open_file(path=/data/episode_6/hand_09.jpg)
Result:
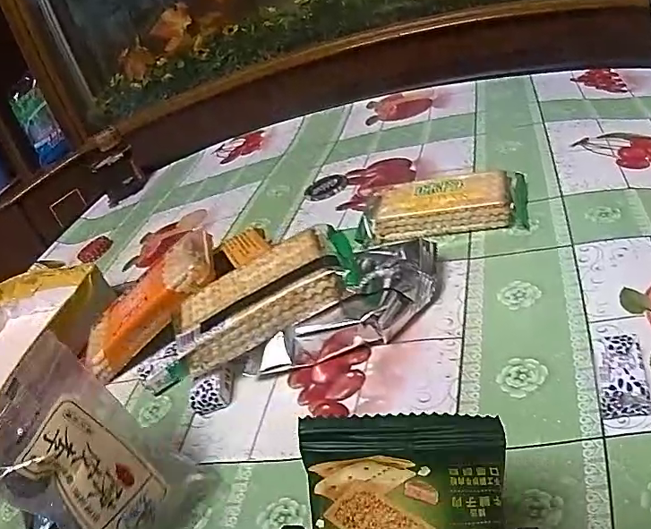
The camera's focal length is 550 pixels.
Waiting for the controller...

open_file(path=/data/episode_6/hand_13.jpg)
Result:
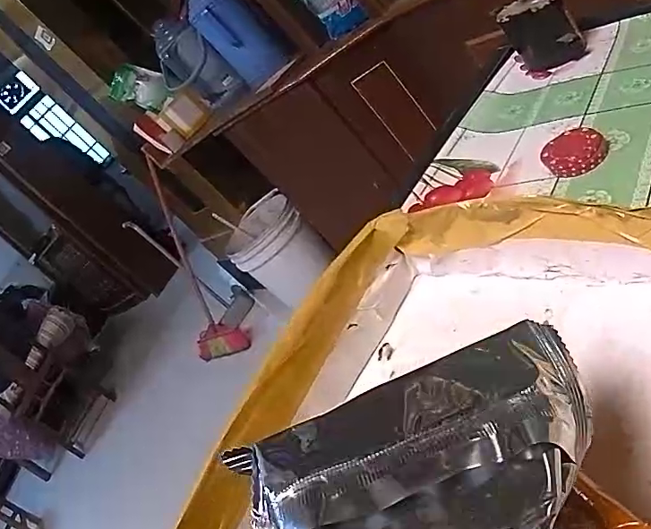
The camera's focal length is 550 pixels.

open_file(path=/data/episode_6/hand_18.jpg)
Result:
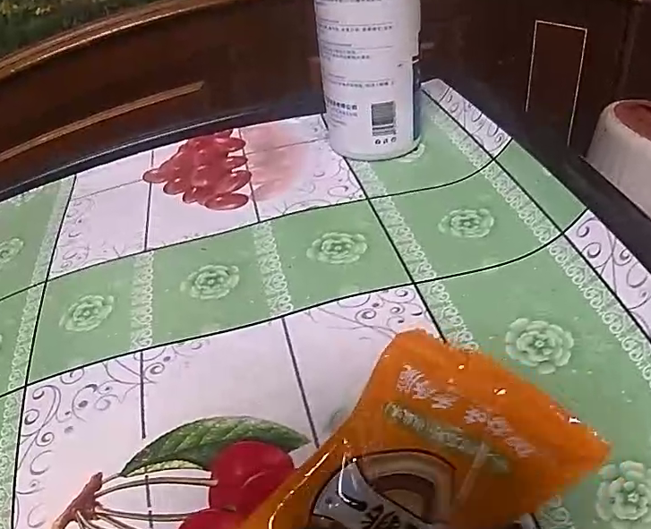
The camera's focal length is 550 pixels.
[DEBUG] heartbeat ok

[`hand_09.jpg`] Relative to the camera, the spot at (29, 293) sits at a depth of forty-eight centimetres.
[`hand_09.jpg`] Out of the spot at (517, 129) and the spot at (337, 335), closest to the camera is the spot at (337, 335).
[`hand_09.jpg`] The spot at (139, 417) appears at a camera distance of thirty centimetres.
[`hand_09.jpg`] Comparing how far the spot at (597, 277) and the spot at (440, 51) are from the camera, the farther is the spot at (440, 51).
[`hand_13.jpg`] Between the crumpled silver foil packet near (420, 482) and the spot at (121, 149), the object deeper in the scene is the spot at (121, 149).
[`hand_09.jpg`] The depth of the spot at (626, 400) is eighteen centimetres.
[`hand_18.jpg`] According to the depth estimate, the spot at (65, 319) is twenty centimetres from the camera.
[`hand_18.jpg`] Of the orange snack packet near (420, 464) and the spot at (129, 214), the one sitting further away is the spot at (129, 214).
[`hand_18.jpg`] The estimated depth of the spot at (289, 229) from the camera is twenty-three centimetres.
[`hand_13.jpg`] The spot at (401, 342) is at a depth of twenty-seven centimetres.
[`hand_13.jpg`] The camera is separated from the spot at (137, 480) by two hundred fifteen centimetres.
